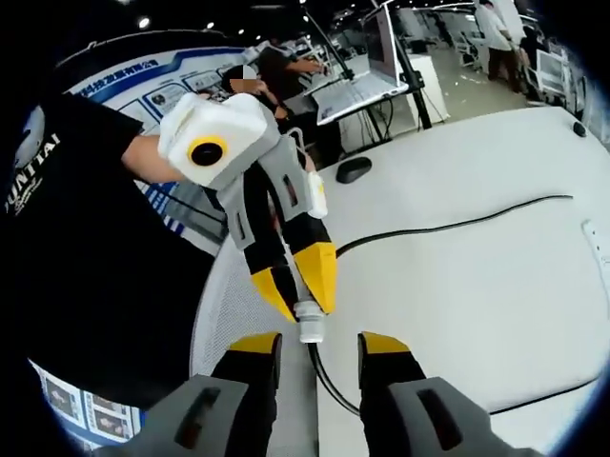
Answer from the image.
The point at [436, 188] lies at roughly 34.5 cm from the camera.
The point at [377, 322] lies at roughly 27.3 cm from the camera.
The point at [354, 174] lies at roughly 47.0 cm from the camera.
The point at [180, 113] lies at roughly 11.1 cm from the camera.
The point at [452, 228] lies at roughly 28.6 cm from the camera.
